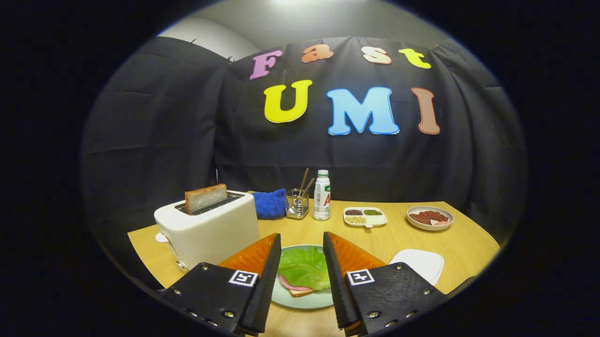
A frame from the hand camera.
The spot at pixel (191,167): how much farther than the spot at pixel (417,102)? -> The depth of the spot at pixel (191,167) exceeds that of the spot at pixel (417,102) by 11.7 inches.
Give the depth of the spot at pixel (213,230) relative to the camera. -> The spot at pixel (213,230) appears at a camera distance of 7.9 inches.
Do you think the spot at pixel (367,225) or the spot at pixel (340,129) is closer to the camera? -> Of the spot at pixel (367,225) and the spot at pixel (340,129), the lower depth value goes to the spot at pixel (367,225).
